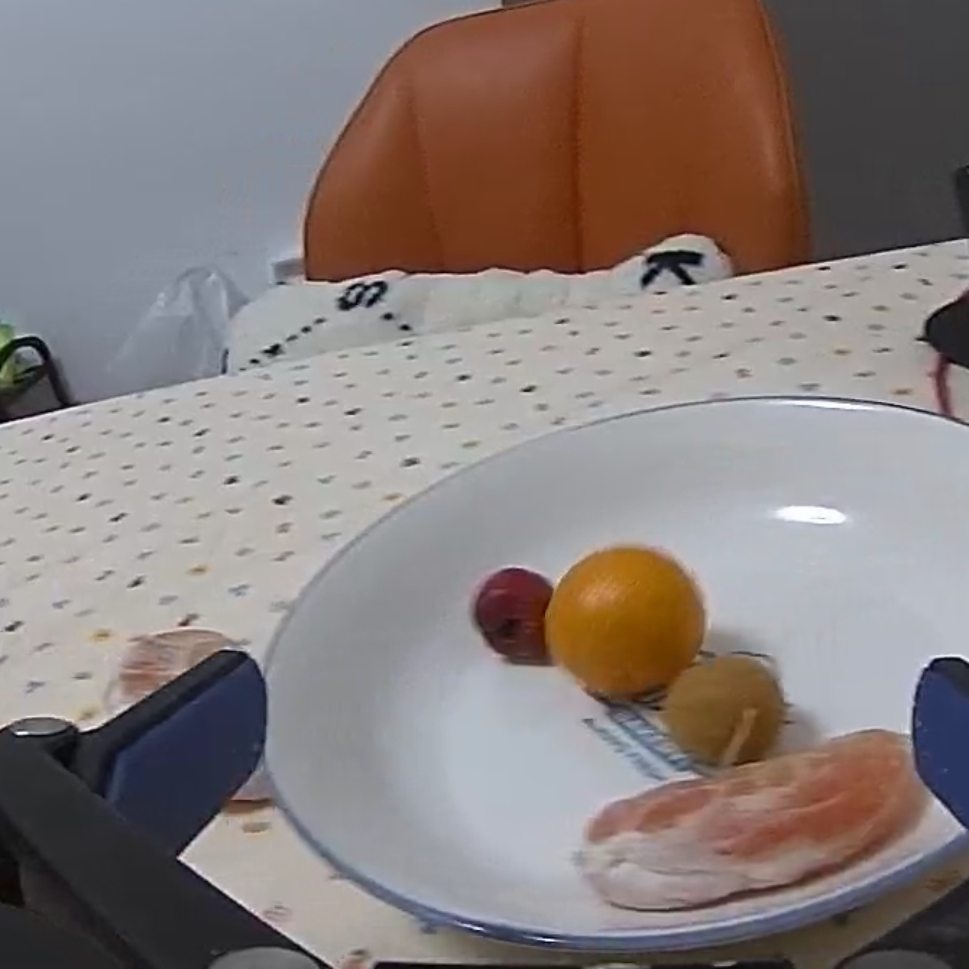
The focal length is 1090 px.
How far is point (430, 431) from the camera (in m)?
0.470
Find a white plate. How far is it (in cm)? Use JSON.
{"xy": [854, 545], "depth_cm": 29.8}
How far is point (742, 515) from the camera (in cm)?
32.1
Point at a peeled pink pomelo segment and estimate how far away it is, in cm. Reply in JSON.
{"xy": [788, 819], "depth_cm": 19.3}
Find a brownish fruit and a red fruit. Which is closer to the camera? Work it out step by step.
Brownish fruit: pixel (725, 707), depth ~ 23.2 cm
Red fruit: pixel (508, 611), depth ~ 28.7 cm
Compare the depths: 23.2 < 28.7
Closer to the camera: brownish fruit
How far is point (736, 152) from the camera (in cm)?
75.2
